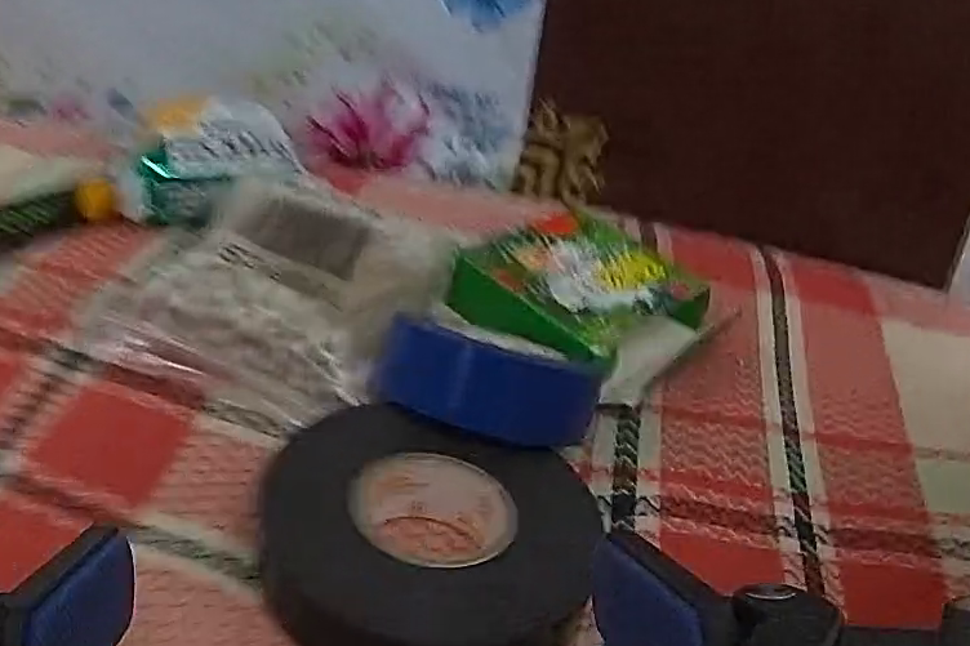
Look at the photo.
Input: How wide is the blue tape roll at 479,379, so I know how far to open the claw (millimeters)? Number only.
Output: 21
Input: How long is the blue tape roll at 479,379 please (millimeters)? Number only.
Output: 52
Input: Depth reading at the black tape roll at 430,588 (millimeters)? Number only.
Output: 176
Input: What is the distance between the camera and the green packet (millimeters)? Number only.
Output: 268
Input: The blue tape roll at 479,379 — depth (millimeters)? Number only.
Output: 213
